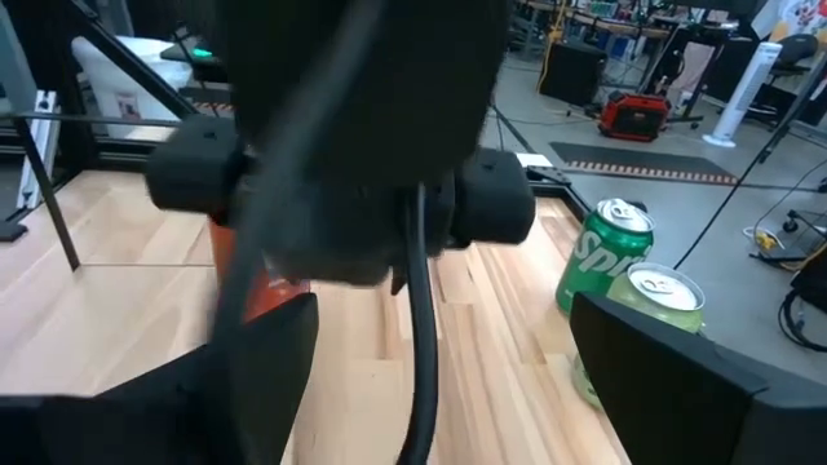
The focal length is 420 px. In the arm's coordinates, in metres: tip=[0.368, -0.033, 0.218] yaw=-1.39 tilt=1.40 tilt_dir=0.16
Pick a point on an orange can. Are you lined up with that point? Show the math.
Orange can: at (274, 291)
Where the gripper would land if it went straight down: below the image
Error right in the image ~ -0.093 m
Error up in the image ~ 0.154 m
Image right, in the arm's axes = (cos(yaw), sin(yaw)) = (cos(-1.39), sin(-1.39)) = (0.180, -0.984)
Image up, in the arm's axes = (-sin(yaw), cos(yaw)) = (0.984, 0.180)
Move = error right * image right + error up * image up = -0.093 * (0.180, -0.984) + 0.154 * (0.984, 0.180) = (0.135, 0.119) m
Goal = tip + move = (0.368, -0.033) + (0.135, 0.119) = (0.503, 0.086) m
Distance to move = sqrt(0.135**2 + 0.119**2) = 0.180 m
Lined up (within 0.02 m)? 0.180 >= 0.02, so no
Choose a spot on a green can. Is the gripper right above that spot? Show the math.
Green can: at (613, 246)
Where the gripper would land if it went straight down: below the image
Error right in the image ~ 0.193 m
Error up in the image ~ 0.243 m
Image right, in the arm's axes = (cos(yaw), sin(yaw)) = (cos(-1.39), sin(-1.39)) = (0.180, -0.984)
Image up, in the arm's axes = (-sin(yaw), cos(yaw)) = (0.984, 0.180)
Move = error right * image right + error up * image up = 0.193 * (0.180, -0.984) + 0.243 * (0.984, 0.180) = (0.274, -0.146) m
Goal = tip + move = (0.368, -0.033) + (0.274, -0.146) = (0.642, -0.179) m
Distance to move = sqrt(0.274**2 + (-0.146)**2) = 0.310 m
Lined up (within 0.02 m)? 0.310 >= 0.02, so no
